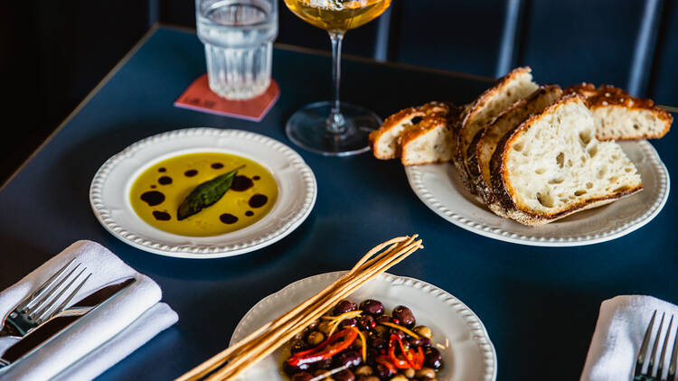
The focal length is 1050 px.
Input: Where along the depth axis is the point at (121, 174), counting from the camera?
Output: 765 mm
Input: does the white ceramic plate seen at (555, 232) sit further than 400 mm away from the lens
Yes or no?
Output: yes
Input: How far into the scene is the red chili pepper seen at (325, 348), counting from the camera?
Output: 608 mm
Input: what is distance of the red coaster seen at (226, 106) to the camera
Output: 890 mm
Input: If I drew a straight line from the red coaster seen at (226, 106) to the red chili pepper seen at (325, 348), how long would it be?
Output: 337 mm
